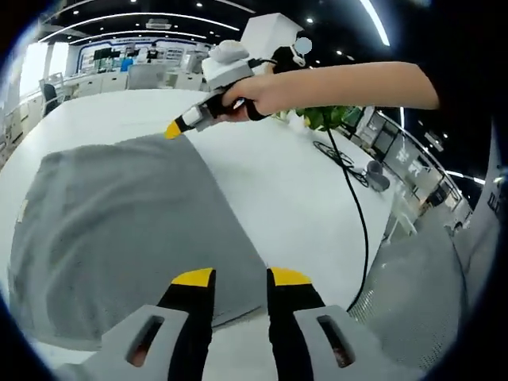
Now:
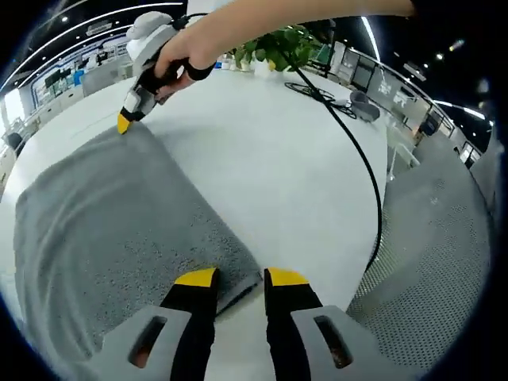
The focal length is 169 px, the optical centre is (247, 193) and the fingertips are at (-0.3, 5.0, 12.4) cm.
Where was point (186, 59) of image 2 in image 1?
[252, 101]
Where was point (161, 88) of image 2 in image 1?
[222, 115]
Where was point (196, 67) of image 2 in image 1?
[260, 111]
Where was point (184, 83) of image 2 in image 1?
[240, 117]
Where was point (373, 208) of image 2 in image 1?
[361, 265]
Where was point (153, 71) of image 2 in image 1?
[221, 97]
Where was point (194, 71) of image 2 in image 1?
[254, 113]
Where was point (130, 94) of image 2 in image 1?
[194, 108]
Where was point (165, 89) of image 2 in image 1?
[224, 117]
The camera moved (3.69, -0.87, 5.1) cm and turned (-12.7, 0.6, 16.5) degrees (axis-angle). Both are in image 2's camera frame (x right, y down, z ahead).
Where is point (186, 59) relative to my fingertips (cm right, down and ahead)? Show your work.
In image 1: (252, 101)
Lens distortion: too large to triangulate
Depth ≈ 15.4 cm
Right of the camera ≈ -7.9 cm
Down from the camera ≈ -17.0 cm
From the fingertips = (right, down, depth) - fingertips = (-7.9, -17.0, 15.4) - (-0.3, 5.0, 12.4) = (-7.6, -22.0, 3.0) cm
Between the fingers? no
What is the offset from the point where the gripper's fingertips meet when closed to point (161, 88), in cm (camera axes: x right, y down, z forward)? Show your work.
In image 1: (222, 115)
Lens distortion: too large to triangulate
Depth ≈ 17.8 cm
Right of the camera ≈ -12.0 cm
Down from the camera ≈ -14.5 cm
From the fingertips = (right, down, depth) - fingertips = (-12.0, -14.5, 17.8) - (-0.3, 5.0, 12.4) = (-11.7, -19.5, 5.4) cm
Between the fingers? no
